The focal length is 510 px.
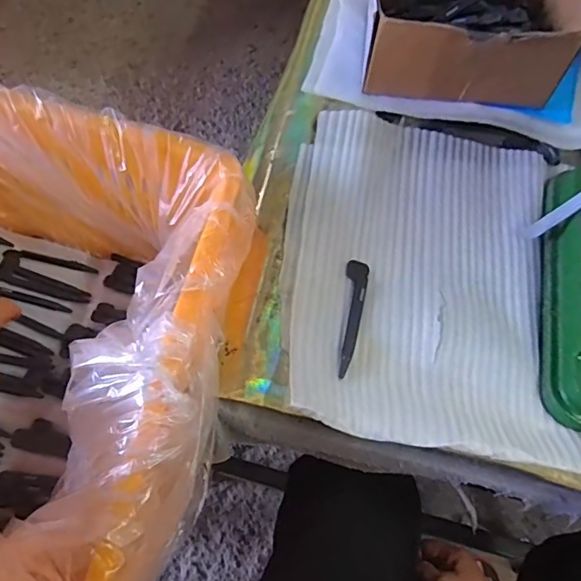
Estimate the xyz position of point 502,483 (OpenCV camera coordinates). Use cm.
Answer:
(14.1, 13.1, 35.1)

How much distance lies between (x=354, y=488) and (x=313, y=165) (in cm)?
27.3

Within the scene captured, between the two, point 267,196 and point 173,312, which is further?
point 267,196

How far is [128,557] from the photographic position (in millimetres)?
268

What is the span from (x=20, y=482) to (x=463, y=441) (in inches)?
14.40

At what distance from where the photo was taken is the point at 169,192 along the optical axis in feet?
1.335

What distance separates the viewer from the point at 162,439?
28.7cm

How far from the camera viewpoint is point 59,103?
38.3 centimetres

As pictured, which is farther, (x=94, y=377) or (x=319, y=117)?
(x=319, y=117)

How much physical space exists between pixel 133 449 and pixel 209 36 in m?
1.186

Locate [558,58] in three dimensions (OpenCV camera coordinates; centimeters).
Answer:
(20.2, -17.5, 44.0)

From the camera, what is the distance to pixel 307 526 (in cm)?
41.8

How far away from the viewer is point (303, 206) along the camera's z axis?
42.0 cm

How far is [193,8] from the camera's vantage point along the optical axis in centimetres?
126.1

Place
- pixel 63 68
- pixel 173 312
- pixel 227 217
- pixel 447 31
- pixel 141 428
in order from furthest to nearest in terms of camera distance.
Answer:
pixel 63 68 > pixel 447 31 > pixel 227 217 > pixel 173 312 > pixel 141 428

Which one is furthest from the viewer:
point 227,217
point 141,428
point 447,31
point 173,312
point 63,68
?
point 63,68

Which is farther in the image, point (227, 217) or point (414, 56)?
point (414, 56)

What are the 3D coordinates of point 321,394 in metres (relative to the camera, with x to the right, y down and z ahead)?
(0.020, 0.068, 0.333)

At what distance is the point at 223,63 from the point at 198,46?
74 mm

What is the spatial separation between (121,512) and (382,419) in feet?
0.562

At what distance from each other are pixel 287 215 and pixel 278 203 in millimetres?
15

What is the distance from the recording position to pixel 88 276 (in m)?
0.517

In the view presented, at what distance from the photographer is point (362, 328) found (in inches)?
14.76
